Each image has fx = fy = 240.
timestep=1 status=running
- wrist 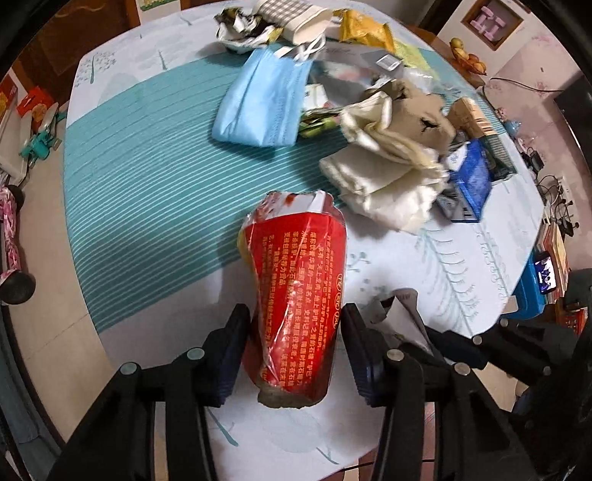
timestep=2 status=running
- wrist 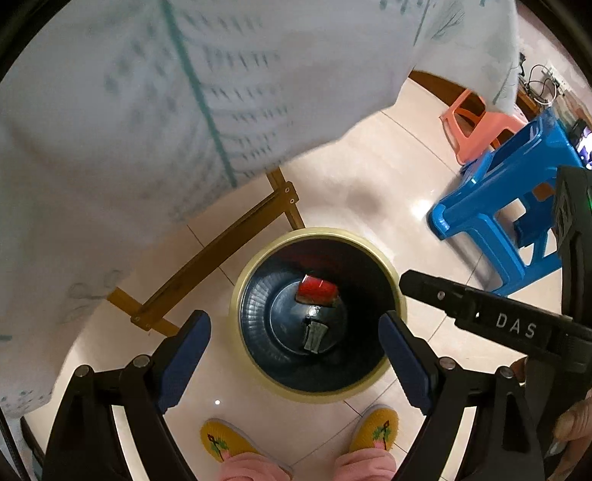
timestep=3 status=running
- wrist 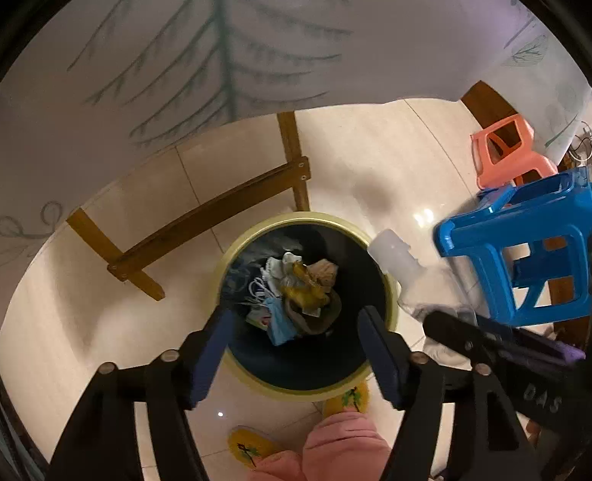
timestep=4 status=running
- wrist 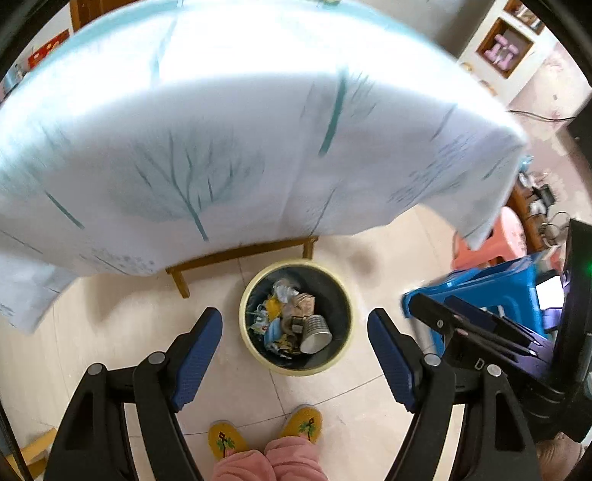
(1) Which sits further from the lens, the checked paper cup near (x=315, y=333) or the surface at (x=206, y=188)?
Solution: checked paper cup near (x=315, y=333)
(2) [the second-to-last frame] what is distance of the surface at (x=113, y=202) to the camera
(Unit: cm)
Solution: 51
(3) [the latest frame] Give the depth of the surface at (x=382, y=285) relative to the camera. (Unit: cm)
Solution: 77
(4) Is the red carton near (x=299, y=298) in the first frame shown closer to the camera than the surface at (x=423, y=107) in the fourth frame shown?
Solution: Yes.
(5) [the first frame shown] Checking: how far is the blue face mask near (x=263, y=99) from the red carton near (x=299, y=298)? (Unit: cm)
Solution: 12
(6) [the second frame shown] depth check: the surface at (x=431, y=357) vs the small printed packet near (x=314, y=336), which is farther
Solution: small printed packet near (x=314, y=336)
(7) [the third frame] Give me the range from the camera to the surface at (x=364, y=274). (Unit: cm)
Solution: 33
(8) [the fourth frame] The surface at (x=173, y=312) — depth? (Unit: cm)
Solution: 61
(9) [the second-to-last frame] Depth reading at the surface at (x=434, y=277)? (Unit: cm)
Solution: 13
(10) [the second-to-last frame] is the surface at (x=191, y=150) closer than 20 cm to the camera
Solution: No.
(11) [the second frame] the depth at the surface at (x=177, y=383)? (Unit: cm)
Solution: 7
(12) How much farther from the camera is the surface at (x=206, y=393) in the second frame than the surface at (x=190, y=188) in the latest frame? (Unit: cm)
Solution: 32
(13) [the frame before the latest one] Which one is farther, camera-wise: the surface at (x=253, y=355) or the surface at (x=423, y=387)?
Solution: surface at (x=253, y=355)
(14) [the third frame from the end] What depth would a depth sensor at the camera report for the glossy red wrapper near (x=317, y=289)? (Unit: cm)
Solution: 47
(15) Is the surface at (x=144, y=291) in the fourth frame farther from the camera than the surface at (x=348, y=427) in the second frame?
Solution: Yes.
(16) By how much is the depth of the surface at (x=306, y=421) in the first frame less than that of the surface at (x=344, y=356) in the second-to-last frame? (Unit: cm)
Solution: 21
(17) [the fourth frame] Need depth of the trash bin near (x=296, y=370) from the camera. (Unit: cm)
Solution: 40
